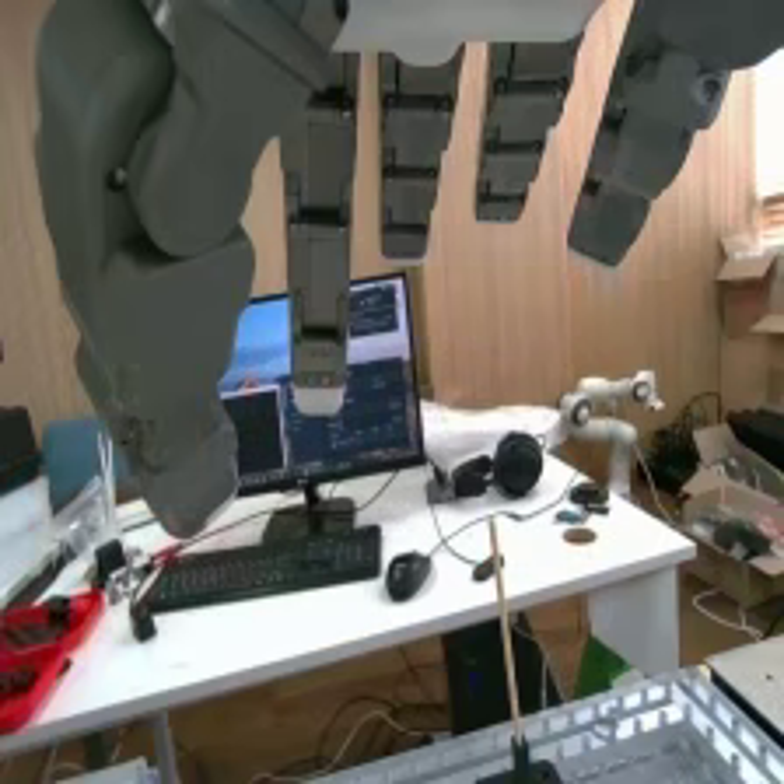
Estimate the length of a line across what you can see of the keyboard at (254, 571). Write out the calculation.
True span ≈ 42.0 cm
Edge pixels: (150, 588), (378, 552)
Span in the image = √((378 − 150)² + (588 − 552)²) = 231 px
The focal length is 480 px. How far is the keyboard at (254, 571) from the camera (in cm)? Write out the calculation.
Depth = focal length × true span ÷ span in the image = 480 × 42.0 ÷ 231 = 87.3 cm
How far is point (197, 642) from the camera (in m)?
0.74
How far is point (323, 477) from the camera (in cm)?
103.0
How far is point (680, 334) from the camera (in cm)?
292.3
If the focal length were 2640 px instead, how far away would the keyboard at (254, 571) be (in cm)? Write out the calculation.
Depth = focal length × true span ÷ span in the image = 2640 × 42.0 ÷ 231 = 480.0 cm
